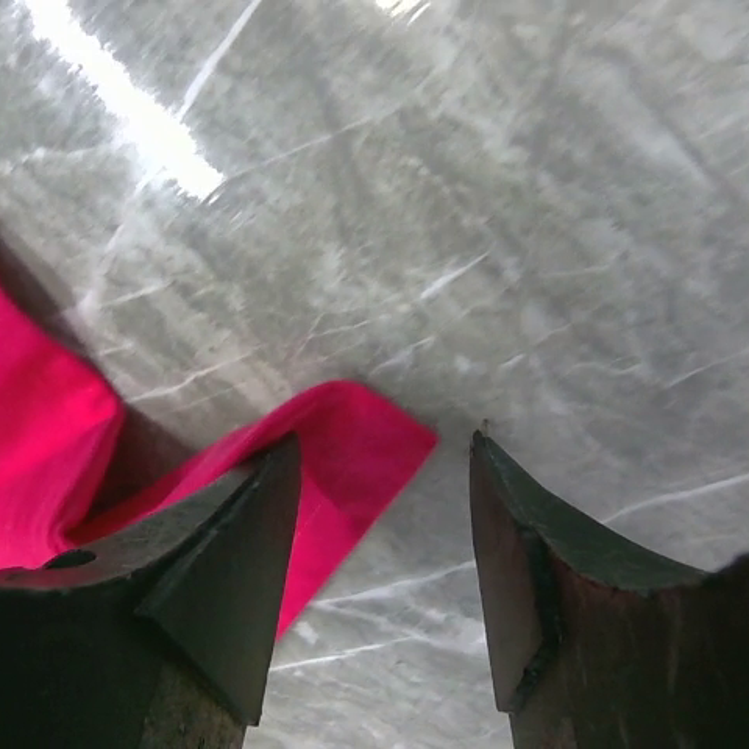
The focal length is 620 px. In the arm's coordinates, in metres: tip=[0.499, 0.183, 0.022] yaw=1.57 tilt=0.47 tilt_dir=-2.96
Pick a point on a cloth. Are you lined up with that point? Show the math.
Cloth: pixel (5, 422)
Spot straight below the gripper: (383, 441)
Gap right in the image ≈ -0.096 m
Gap up in the image ≈ 0.004 m
Image right, in the arm's axes = (cos(yaw), sin(yaw)) = (cos(1.57), sin(1.57)) = (0.001, 1.000)
Image up, in the arm's axes = (-sin(yaw), cos(yaw)) = (-1.000, 0.001)
Move = gap right · image right + gap up · image up = -0.096 · (0.001, 1.000) + 0.004 · (-1.000, 0.001) = (-0.004, -0.096) m
Target = tip + move = (0.499, 0.183) + (-0.004, -0.096) = (0.495, 0.087) m
Distance to move = √((-0.004)² + (-0.096)²) = 0.096 m
Lined up (within 0.02 m)? 0.096 ≥ 0.02, so no
